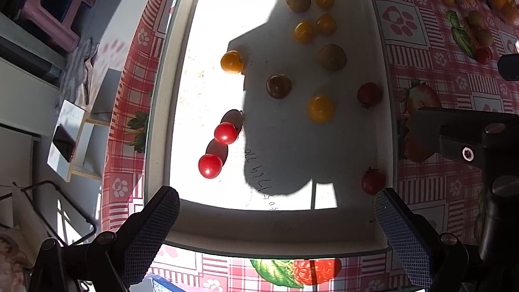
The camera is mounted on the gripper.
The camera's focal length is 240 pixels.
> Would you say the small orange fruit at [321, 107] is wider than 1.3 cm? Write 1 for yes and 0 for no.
1
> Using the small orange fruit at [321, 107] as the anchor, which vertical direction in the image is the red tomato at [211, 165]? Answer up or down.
Down
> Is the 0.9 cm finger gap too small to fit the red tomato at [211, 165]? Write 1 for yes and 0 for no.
1
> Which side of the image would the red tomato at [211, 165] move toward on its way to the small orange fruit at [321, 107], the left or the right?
Right
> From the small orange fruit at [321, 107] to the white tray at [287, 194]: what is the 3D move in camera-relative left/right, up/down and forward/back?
Left 2.9 cm, then down 7.6 cm, then back 0.1 cm
